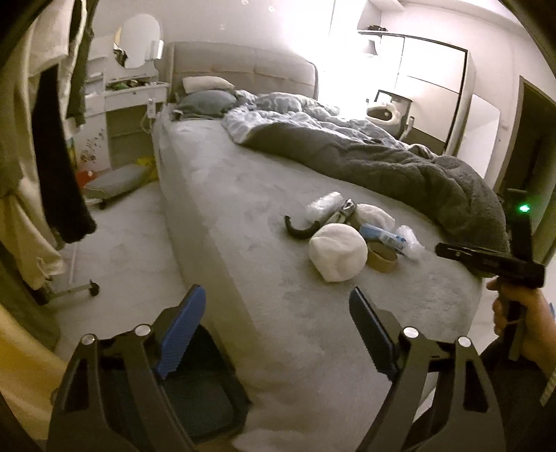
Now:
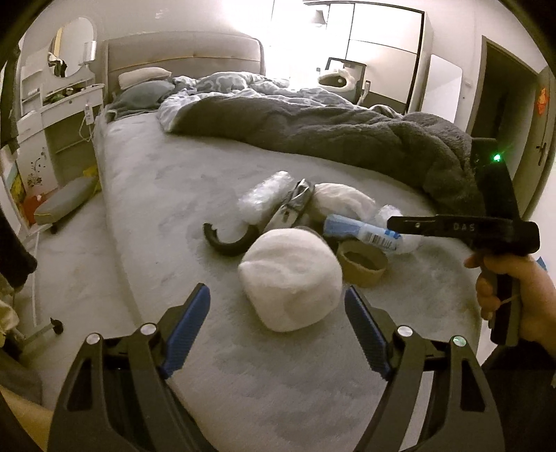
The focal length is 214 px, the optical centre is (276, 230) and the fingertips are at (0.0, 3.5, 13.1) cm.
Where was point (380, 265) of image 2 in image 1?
[392, 259]
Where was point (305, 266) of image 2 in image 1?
[349, 242]
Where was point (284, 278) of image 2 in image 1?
[338, 246]
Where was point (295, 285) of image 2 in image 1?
[343, 250]
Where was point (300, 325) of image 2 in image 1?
[341, 279]
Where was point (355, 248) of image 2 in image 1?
[378, 249]
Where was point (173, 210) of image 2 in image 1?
[255, 205]
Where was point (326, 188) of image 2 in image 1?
[363, 207]
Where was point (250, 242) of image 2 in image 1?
[314, 230]
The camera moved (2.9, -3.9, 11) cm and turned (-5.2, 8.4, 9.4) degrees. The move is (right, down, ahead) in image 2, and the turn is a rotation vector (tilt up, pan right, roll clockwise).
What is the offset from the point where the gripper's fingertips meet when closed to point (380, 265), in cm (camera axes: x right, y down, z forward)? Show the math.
In image 1: (392, 259)
Lens distortion: noticeable, but triangulation still works here
Without the rotation = (392, 259) rotated by (5.2, -8.4, -9.4) degrees = (355, 223)
Disparity in y = 223 − 265 = -42 px
Pixels from centre = 223 − 230 = -7 px
Depth = (focal length × move down − pixels from centre × move ahead) / disparity = (214 × (-3.9) − (-7) × 11) / (-42) = (-834.6 − (-77)) / (-42) = -757.6 / (-42) = 18.0 cm
Right of the camera ≈ 9.7 cm
Down from the camera ≈ 3.3 cm
From the fingertips = (right, down, depth) − fingertips = (9.7, 3.3, 18.0) − (0.0, 3.5, 13.1) = (9.7, -0.2, 4.9) cm
Between the fingers? no
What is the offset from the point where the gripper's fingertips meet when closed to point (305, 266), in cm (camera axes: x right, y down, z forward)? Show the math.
In image 1: (349, 242)
Lens distortion: small
Without the rotation = (349, 242) rotated by (5.2, -8.4, -9.4) degrees = (315, 213)
Disparity in y = 213 − 266 = -53 px
Pixels from centre = 213 − 230 = -17 px
Depth = (focal length × move down − pixels from centre × move ahead) / disparity = (214 × (-3.9) − (-17) × 11) / (-53) = (-834.6 − (-187)) / (-53) = -647.6 / (-53) = 12.2 cm
Right of the camera = (x − centre x) × depth / focal length = (305 − 276) × 12.2 / 214 = 1.7 cm
Down from the camera = (y − centre y) × depth / focal length = (266 − 230) × 12.2 / 214 = 2.1 cm
From the fingertips = (right, down, depth) − fingertips = (1.7, 2.1, 12.2) − (0.0, 3.5, 13.1) = (1.7, -1.4, -0.9) cm
Between the fingers? maybe
